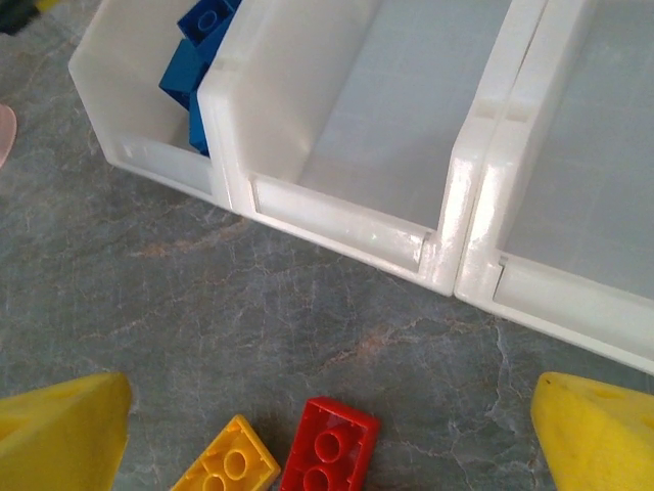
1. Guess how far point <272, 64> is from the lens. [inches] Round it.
7 inches.
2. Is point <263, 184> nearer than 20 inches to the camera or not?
Yes.
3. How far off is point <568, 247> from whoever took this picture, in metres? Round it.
I'd estimate 0.18 metres.
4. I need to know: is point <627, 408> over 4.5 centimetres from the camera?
Yes.
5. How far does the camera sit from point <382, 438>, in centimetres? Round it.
Around 19 centimetres.
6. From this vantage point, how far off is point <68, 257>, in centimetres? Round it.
That's 31 centimetres.
